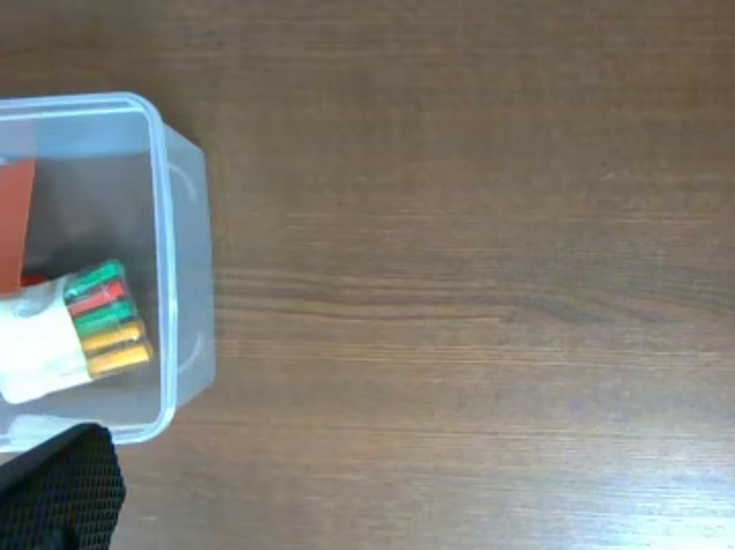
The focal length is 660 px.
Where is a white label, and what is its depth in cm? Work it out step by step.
Pixel: (29, 337)
Opposite edges: (18, 295), (46, 393)
Apparent span = √((46 - 18)² + (393 - 295)²) = 102 px
Physical span ≈ 6.4 cm
Distance from the camera = focal length · physical span / apparent span = 660 · 6.4 / 102 = 41.4 cm
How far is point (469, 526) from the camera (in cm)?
42.7
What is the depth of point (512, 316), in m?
0.44
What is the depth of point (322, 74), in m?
0.46
